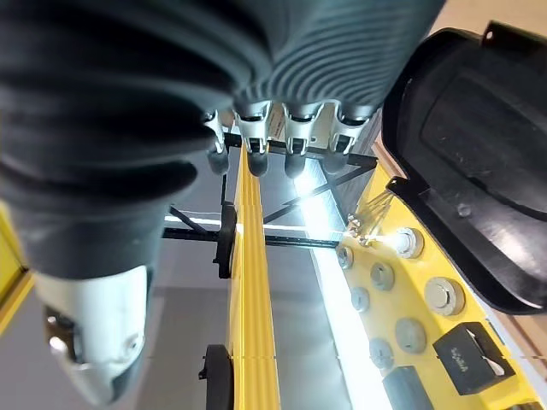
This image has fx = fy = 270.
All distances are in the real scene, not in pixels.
Can you estimate how far the spot at pixel column 353, row 93 is from the spot at pixel column 431, row 295?
705 mm.
Depth reading at the spot at pixel column 112, row 239?
85 mm.
How far off is the spot at pixel column 367, row 315 from whoever took this picture?
926 mm.
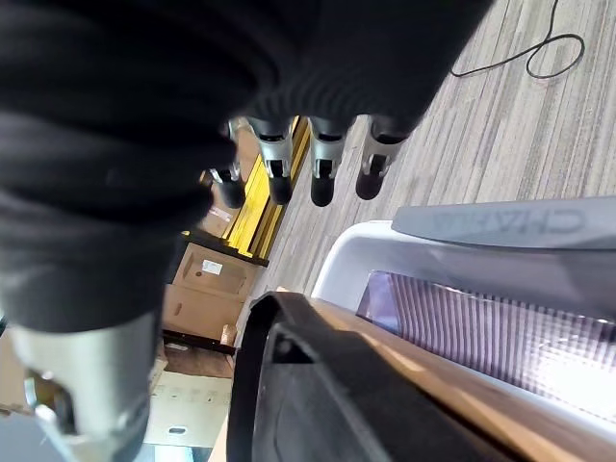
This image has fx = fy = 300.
Can you estimate how far the spot at pixel column 117, row 370 is from the spot at pixel column 227, row 269?
1862 mm.
Depth reading at the spot at pixel column 536, row 210?
223 mm.
How far off is the spot at pixel column 234, row 105 from whoever took this picture?
77 mm.
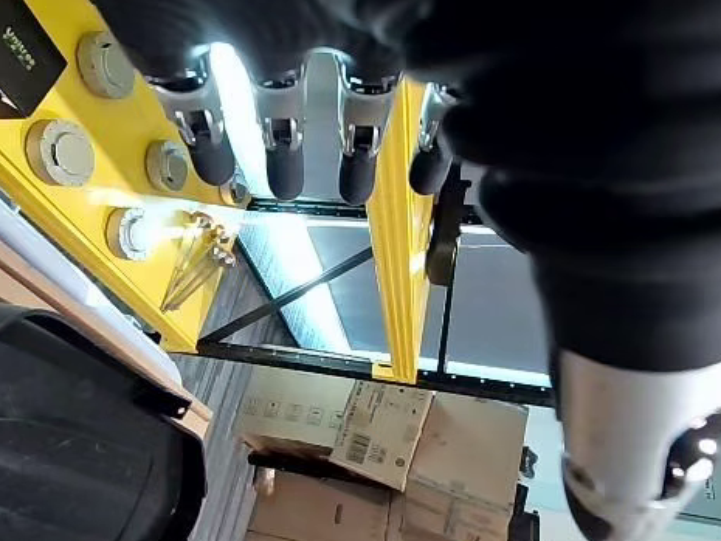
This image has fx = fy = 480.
Can you estimate how far the spot at pixel column 41, row 399 is from the spot at pixel column 166, row 411?
78 mm.
Depth reading at the spot at pixel column 206, row 225?
1060 mm.
How far off is the spot at pixel column 41, row 399 from whoever took this picture?
257 mm.
